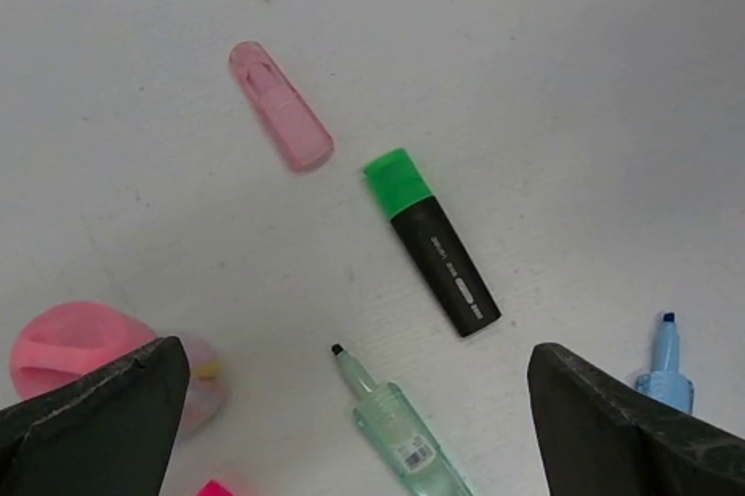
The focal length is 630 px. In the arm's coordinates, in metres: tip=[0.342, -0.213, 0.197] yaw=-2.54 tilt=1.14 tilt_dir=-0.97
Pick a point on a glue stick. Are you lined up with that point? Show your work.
Glue stick: pixel (77, 351)
Going straight down, the gripper lands at: (368, 404)
Offset right in the picture: about -0.091 m
Offset up in the picture: about 0.008 m
Picture right, in the arm's axes = (cos(yaw), sin(yaw)) = (cos(-2.54), sin(-2.54)) = (-0.824, -0.566)
Picture up, in the arm's axes = (-sin(yaw), cos(yaw)) = (0.566, -0.824)
Move = offset right * picture right + offset up * picture up = -0.091 * (-0.824, -0.566) + 0.008 * (0.566, -0.824) = (0.080, 0.045) m
Target = tip + move = (0.342, -0.213) + (0.080, 0.045) = (0.422, -0.168) m
Length of the move = sqrt(0.080^2 + 0.045^2) = 0.092 m
Lined up (within 0.02 m)? 0.092 >= 0.02, so no
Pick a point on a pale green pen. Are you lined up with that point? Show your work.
Pale green pen: pixel (414, 444)
Going straight down, the gripper lands at: (368, 404)
Offset right in the picture: about 0.022 m
Offset up in the picture: about -0.019 m
Picture right, in the arm's axes = (cos(yaw), sin(yaw)) = (cos(-2.54), sin(-2.54)) = (-0.824, -0.566)
Picture up, in the arm's axes = (-sin(yaw), cos(yaw)) = (0.566, -0.824)
Move = offset right * picture right + offset up * picture up = 0.022 * (-0.824, -0.566) + (-0.019) * (0.566, -0.824) = (-0.029, 0.003) m
Target = tip + move = (0.342, -0.213) + (-0.029, 0.003) = (0.313, -0.210) m
Length of the move = sqrt((-0.029)^2 + 0.003^2) = 0.029 m
Lined up (within 0.02 m)? 0.029 >= 0.02, so no
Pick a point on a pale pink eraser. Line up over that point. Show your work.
Pale pink eraser: pixel (281, 104)
Going straight down, the gripper lands at: (368, 404)
Offset right in the picture: about -0.050 m
Offset up in the picture: about 0.162 m
Picture right, in the arm's axes = (cos(yaw), sin(yaw)) = (cos(-2.54), sin(-2.54)) = (-0.824, -0.566)
Picture up, in the arm's axes = (-sin(yaw), cos(yaw)) = (0.566, -0.824)
Move = offset right * picture right + offset up * picture up = -0.050 * (-0.824, -0.566) + 0.162 * (0.566, -0.824) = (0.133, -0.105) m
Target = tip + move = (0.342, -0.213) + (0.133, -0.105) = (0.475, -0.318) m
Length of the move = sqrt(0.133^2 + (-0.105)^2) = 0.169 m
Already lined up (within 0.02 m)? 0.169 >= 0.02, so no
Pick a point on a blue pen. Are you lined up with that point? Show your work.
Blue pen: pixel (662, 368)
Going straight down, the gripper lands at: (368, 404)
Offset right in the picture: about 0.148 m
Offset up in the picture: about 0.019 m
Picture right, in the arm's axes = (cos(yaw), sin(yaw)) = (cos(-2.54), sin(-2.54)) = (-0.824, -0.566)
Picture up, in the arm's axes = (-sin(yaw), cos(yaw)) = (0.566, -0.824)
Move = offset right * picture right + offset up * picture up = 0.148 * (-0.824, -0.566) + 0.019 * (0.566, -0.824) = (-0.111, -0.099) m
Target = tip + move = (0.342, -0.213) + (-0.111, -0.099) = (0.231, -0.312) m
Length of the move = sqrt((-0.111)^2 + (-0.099)^2) = 0.149 m
Lined up (within 0.02 m)? 0.149 >= 0.02, so no
